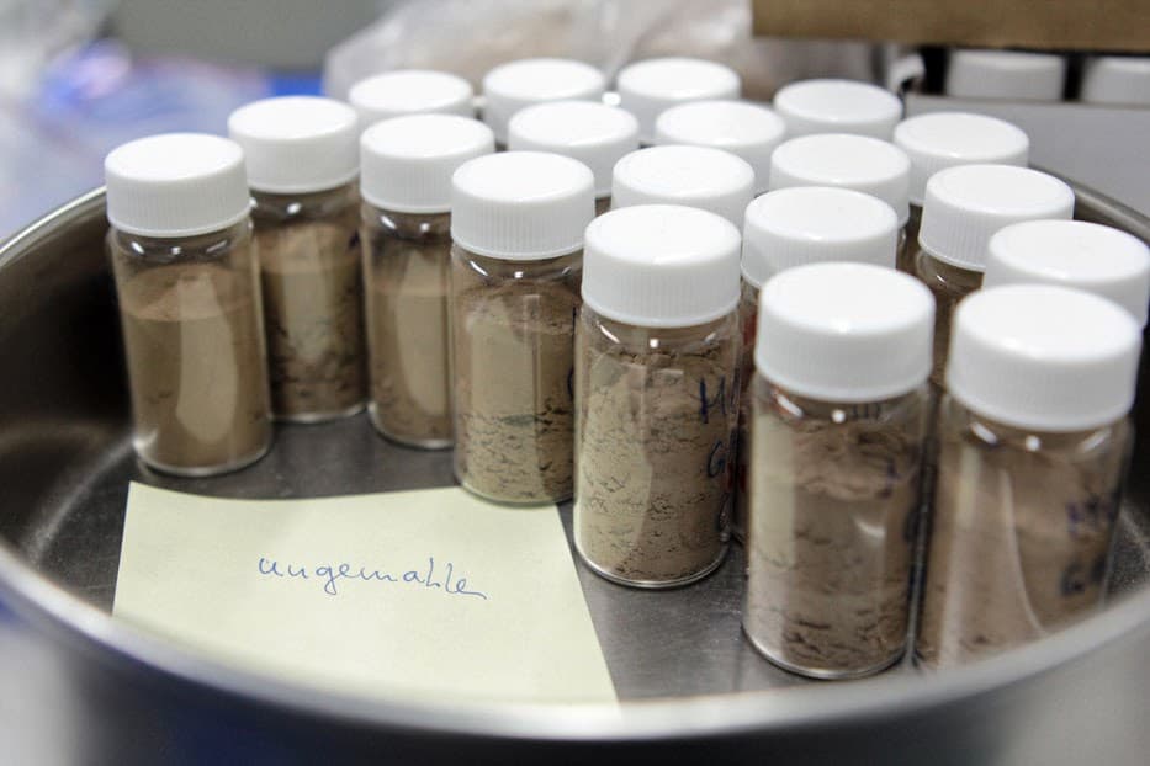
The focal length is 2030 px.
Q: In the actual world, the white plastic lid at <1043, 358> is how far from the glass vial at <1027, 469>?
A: approx. 1.7 cm
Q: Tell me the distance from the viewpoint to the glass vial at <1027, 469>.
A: approx. 26.2 cm
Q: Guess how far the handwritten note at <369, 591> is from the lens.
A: approx. 31.5 cm
